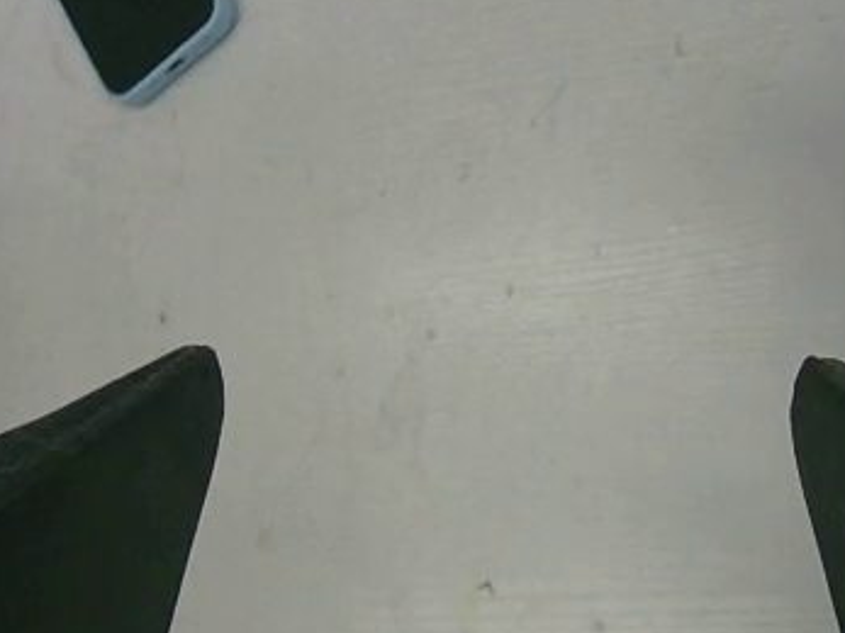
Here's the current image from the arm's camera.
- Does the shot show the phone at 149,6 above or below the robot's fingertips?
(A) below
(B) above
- (B)
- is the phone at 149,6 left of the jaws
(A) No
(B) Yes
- (B)
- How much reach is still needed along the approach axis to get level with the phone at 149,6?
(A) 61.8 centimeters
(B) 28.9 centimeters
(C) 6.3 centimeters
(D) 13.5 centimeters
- (B)
